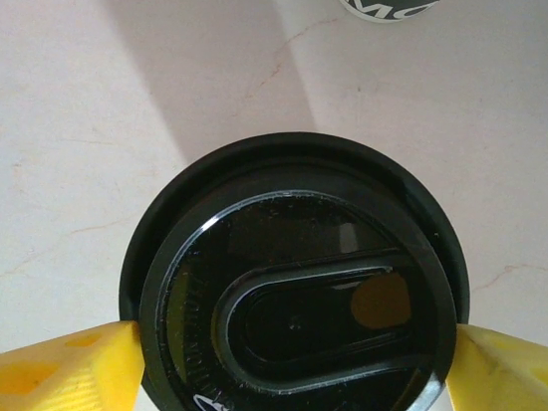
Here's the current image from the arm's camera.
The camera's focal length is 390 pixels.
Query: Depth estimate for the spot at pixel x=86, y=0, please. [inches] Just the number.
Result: 7.8
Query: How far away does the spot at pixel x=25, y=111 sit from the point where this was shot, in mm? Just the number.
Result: 205
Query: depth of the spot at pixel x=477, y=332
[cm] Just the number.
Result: 8.3
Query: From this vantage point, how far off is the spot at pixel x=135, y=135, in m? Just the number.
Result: 0.205
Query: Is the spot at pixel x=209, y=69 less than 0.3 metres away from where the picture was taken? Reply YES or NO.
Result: YES
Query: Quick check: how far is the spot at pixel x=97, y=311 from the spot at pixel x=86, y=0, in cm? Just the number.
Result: 16.2
